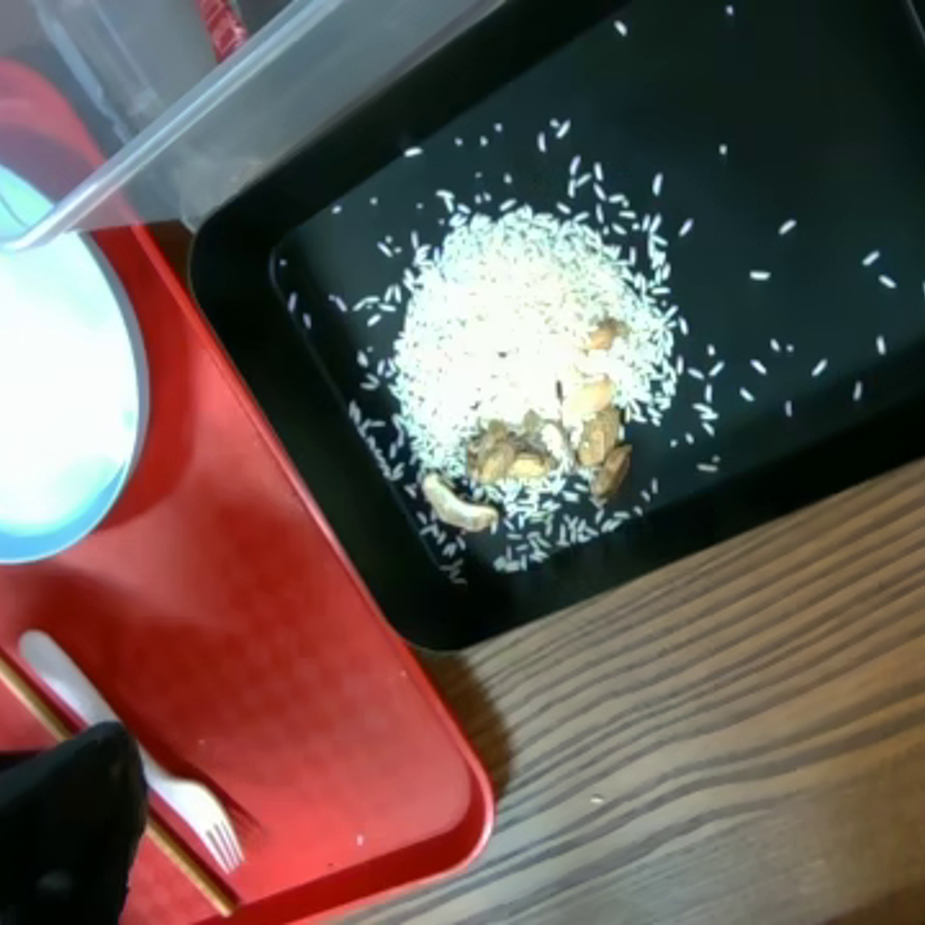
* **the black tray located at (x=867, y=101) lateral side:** right
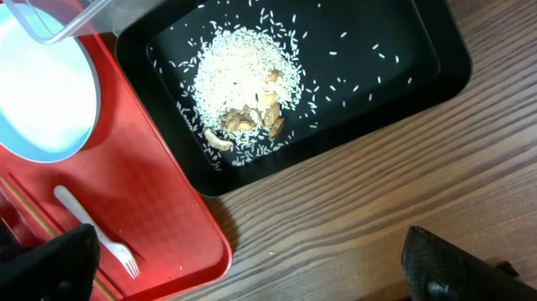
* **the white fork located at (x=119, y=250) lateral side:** left
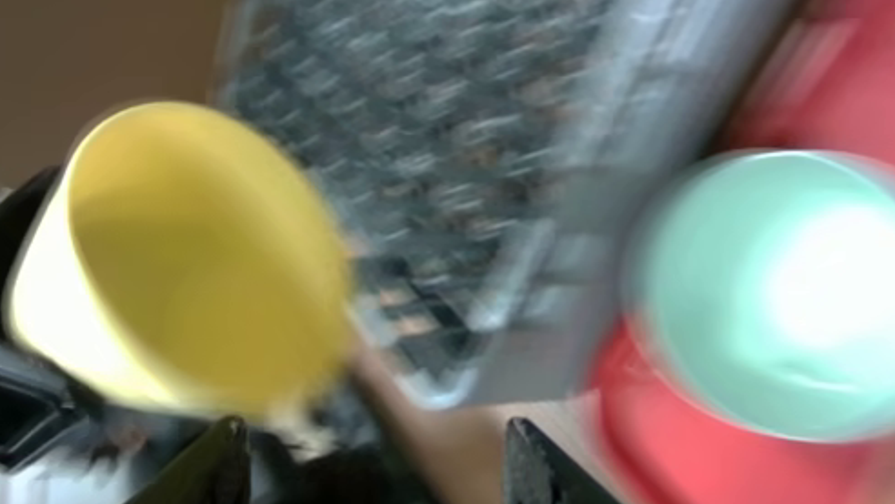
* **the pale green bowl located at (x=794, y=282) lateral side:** right
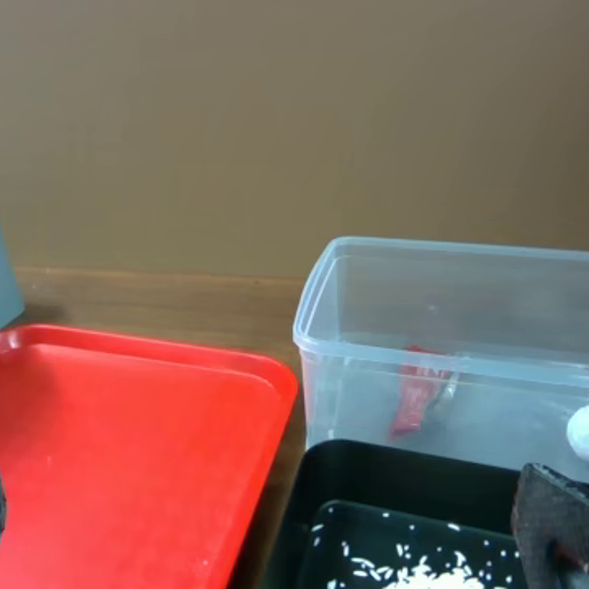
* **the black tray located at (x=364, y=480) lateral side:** right
